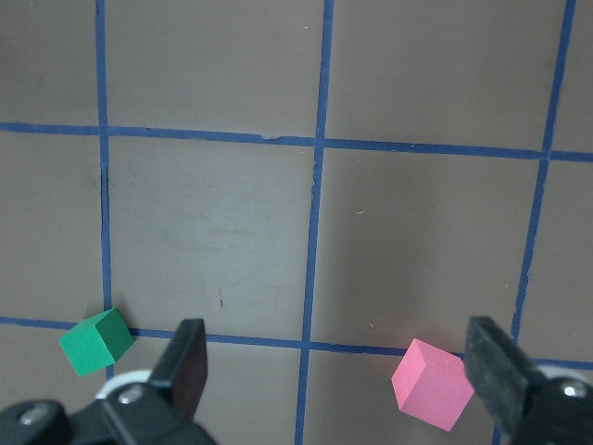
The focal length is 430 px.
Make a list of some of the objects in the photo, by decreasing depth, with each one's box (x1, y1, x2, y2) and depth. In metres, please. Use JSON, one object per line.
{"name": "green cube", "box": [58, 308, 133, 376], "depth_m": 0.469}
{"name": "pink cube", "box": [391, 338, 473, 431], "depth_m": 0.445}

